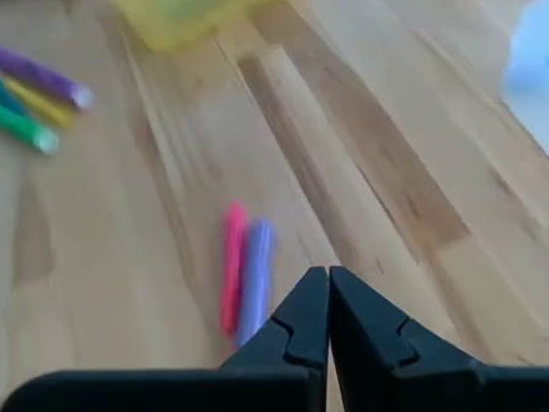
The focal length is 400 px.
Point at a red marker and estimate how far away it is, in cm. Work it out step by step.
Position in the image: (237, 214)
Edge pixels: (229, 335), (236, 202)
Size in pixels = sqrt((236 - 229)**2 + (335 - 202)**2) = 133 px
True size ~ 9.0 cm
Distance = focal length * true size / size in pixels = 400 * 9.0 / 133 = 27.1 cm
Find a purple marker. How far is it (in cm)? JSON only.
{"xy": [29, 71], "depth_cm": 36.5}
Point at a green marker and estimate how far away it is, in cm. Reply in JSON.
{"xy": [26, 130], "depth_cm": 32.3}
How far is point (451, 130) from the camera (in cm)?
30.5
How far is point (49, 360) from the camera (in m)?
0.253
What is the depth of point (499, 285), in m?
0.249
